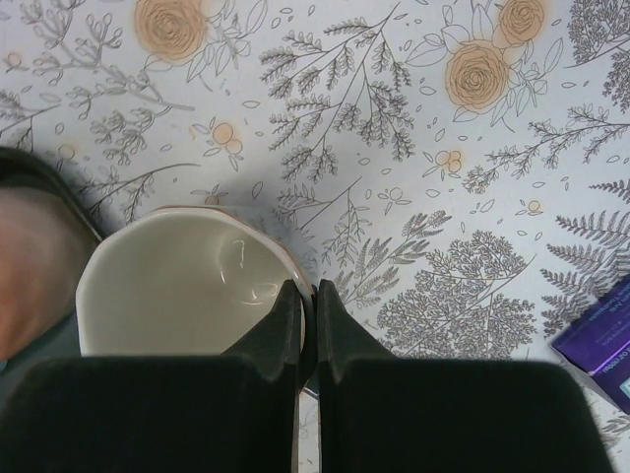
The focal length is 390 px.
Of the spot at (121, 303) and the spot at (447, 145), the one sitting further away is the spot at (447, 145).
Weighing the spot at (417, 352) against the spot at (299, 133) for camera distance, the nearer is the spot at (299, 133).
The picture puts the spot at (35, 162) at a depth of 0.208 m.
